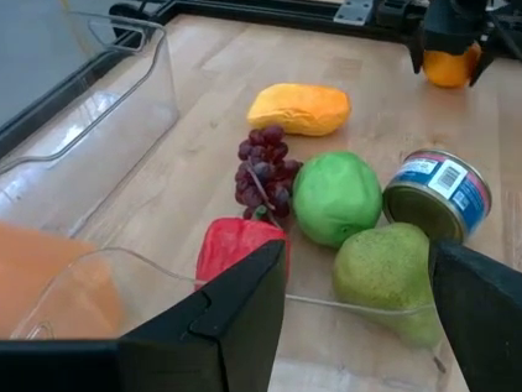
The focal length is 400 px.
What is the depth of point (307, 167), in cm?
34.3
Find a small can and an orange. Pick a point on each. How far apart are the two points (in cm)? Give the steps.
Small can: pixel (439, 196), depth: about 30.3 cm
Orange: pixel (449, 64), depth: about 49.5 cm
Offset in the image plane: about 17.0 cm
Depth offset = 49.5 - 30.3 = 19.2 cm
Total distance = sqrt(offset in the image plane^2 + depth offset^2) = sqrt(17.0^2 + 19.2^2) = 25.6 cm
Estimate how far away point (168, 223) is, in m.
0.382
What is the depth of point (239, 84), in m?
0.542
